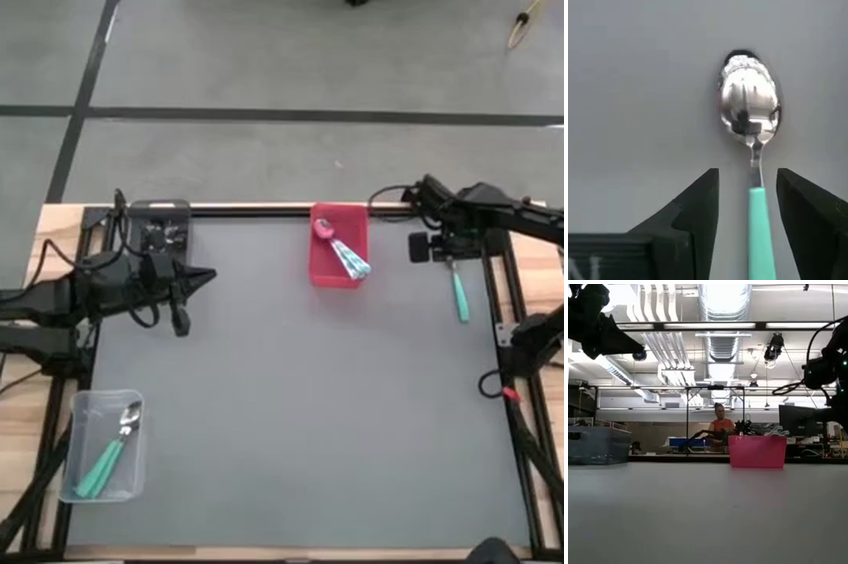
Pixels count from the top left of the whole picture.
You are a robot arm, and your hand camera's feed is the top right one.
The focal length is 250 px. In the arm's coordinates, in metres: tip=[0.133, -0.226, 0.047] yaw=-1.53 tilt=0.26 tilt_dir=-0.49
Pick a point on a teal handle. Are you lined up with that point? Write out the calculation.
Teal handle: pixel (759, 229)
Going straight down, the gripper lands at: (733, 153)
Offset right in the picture ≈ 0.017 m
Offset up in the picture ≈ -0.051 m
Picture right, in the arm's axes = (cos(yaw), sin(yaw)) = (cos(-1.53), sin(-1.53)) = (0.041, -0.999)
Picture up, in the arm's axes = (-sin(yaw), cos(yaw)) = (0.999, 0.041)
Move = offset right · picture right + offset up · picture up = 0.017 · (0.041, -0.999) + (-0.051) · (0.999, 0.041) = (-0.050, -0.019) m
Target = tip + move = (0.133, -0.226) + (-0.050, -0.019) = (0.083, -0.245) m
Distance to move = √((-0.050)² + (-0.019)²) = 0.053 m
Lined up (within 0.02 m)? 0.053 ≥ 0.02, so no
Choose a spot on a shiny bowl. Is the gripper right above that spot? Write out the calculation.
Shiny bowl: pixel (750, 95)
Going straight down, the gripper lands at: (733, 153)
Offset right in the picture ≈ 0.010 m
Offset up in the picture ≈ 0.038 m
Picture right, in the arm's axes = (cos(yaw), sin(yaw)) = (cos(-1.53), sin(-1.53)) = (0.041, -0.999)
Picture up, in the arm's axes = (-sin(yaw), cos(yaw)) = (0.999, 0.041)
Move = offset right · picture right + offset up · picture up = 0.010 · (0.041, -0.999) + 0.038 · (0.999, 0.041) = (0.038, -0.008) m
Target = tip + move = (0.133, -0.226) + (0.038, -0.008) = (0.171, -0.234) m
Distance to move = √(0.038² + (-0.008)²) = 0.039 m
Lined up (within 0.02 m)? 0.039 ≥ 0.02, so no
